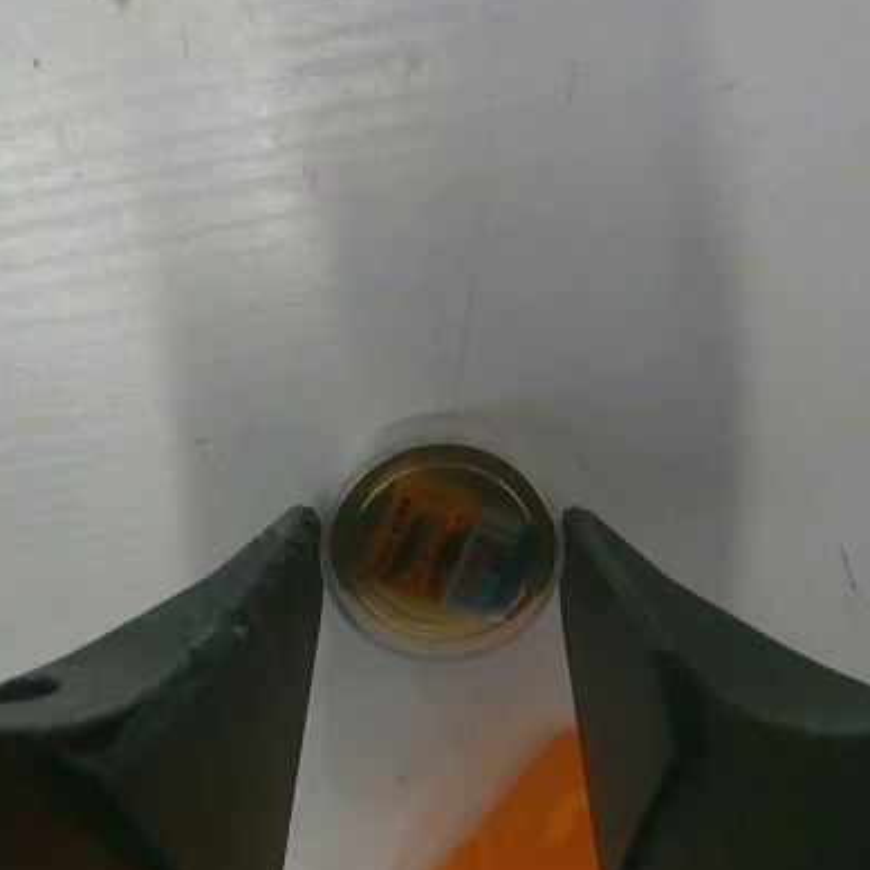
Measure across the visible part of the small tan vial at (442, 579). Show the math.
True size ~ 3.6 cm
Endpoints: (442, 442), (442, 655)
Size in pixels = 655 - 442 = 213 px
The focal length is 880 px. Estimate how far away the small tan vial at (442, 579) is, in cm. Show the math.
Depth = focal length * true size / size in pixels = 880 * 3.6 / 213 = 14.9 cm
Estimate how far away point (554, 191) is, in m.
0.14
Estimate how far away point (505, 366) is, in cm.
14.6
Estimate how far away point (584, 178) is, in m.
0.14
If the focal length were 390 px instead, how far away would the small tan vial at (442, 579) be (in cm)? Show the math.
Depth = focal length * true size / size in pixels = 390 * 3.6 / 213 = 6.6 cm
